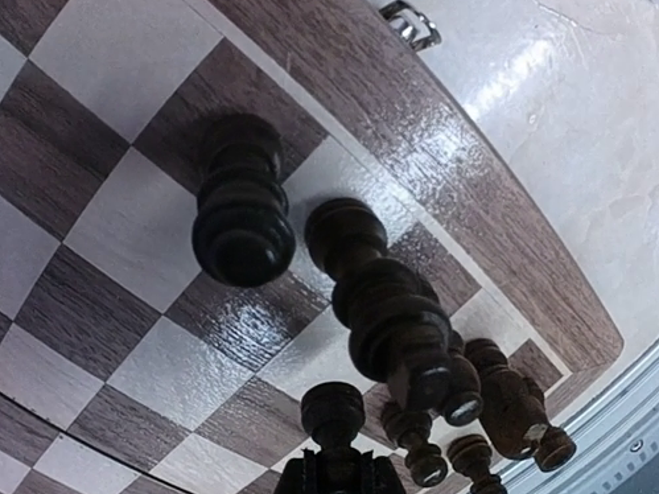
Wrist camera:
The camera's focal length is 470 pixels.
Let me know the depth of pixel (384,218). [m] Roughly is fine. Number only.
0.11
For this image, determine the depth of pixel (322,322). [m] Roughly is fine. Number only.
0.12
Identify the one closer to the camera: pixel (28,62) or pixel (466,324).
pixel (28,62)
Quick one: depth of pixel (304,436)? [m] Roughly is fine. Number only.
0.14
